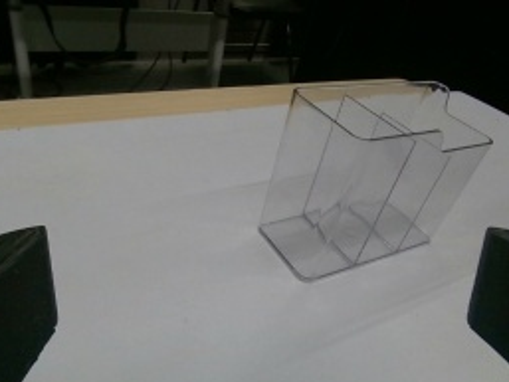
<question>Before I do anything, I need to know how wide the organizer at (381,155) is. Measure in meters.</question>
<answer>0.131 meters</answer>
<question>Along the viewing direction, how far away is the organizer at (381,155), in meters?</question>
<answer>0.219 meters</answer>
